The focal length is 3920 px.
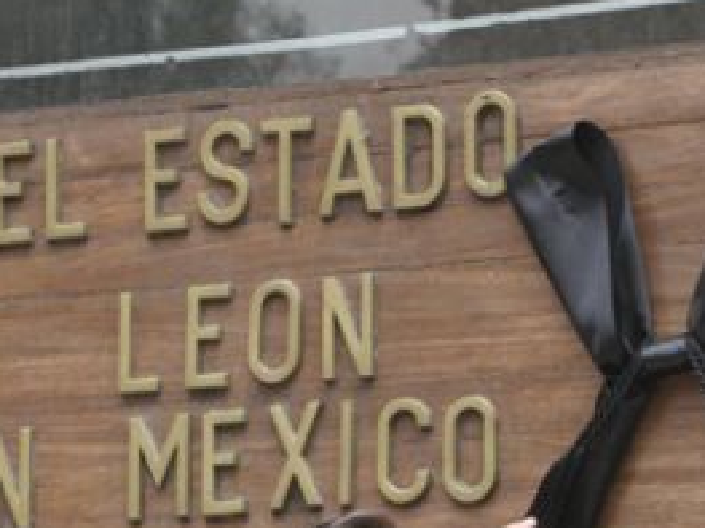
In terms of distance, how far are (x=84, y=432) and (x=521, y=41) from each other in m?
0.76

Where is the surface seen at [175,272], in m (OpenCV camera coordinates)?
(-0.23, 0.01, 5.10)

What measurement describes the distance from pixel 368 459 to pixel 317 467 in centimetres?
7

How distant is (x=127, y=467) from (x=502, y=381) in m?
0.53

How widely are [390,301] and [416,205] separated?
0.13m

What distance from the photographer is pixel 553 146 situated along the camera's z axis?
4.88 meters

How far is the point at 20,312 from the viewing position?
517 cm

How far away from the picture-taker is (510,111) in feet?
16.1

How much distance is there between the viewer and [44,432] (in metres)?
5.11

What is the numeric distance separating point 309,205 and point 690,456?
0.63 m

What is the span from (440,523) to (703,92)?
0.62m

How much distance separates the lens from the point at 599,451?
4.77 meters

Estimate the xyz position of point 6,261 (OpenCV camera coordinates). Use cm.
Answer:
(-46, 0, 520)

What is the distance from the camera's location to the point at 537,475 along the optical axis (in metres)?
4.81

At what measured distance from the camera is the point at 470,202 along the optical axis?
4937 millimetres

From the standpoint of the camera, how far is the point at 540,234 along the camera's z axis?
4866 millimetres

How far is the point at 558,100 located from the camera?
4.90m

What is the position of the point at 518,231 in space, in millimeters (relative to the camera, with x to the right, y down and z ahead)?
(206, -40, 4896)
